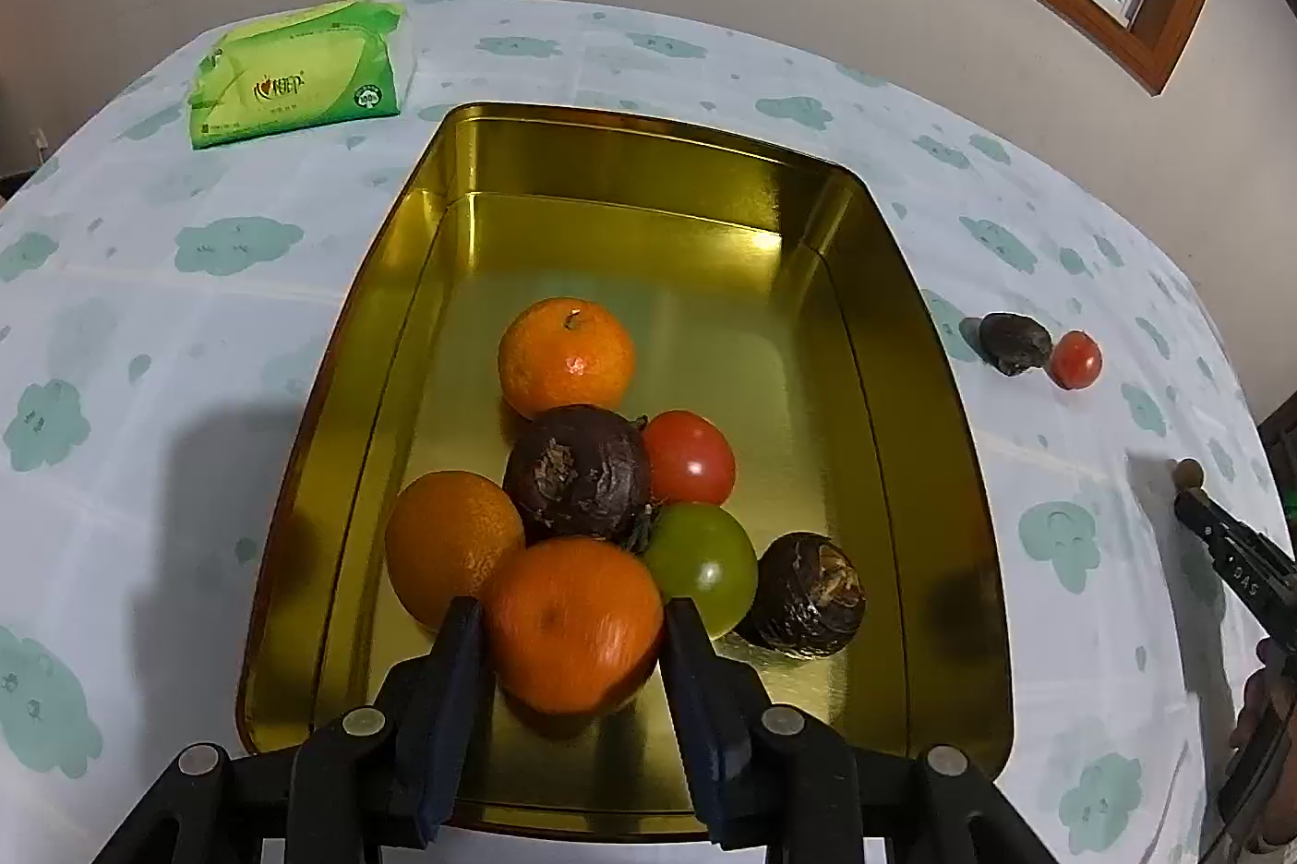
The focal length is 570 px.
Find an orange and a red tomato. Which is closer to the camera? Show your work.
Orange: at (574, 627), depth ≈ 10.3 cm
Red tomato: at (690, 458), depth ≈ 15.0 cm
Comparison: 10.3 < 15.0
Closer to the camera: orange
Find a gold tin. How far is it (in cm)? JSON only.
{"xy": [937, 433], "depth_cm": 15.1}
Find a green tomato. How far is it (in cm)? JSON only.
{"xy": [703, 569], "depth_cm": 12.9}
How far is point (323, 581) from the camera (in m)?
0.135
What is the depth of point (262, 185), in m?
0.236
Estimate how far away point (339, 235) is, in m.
0.218
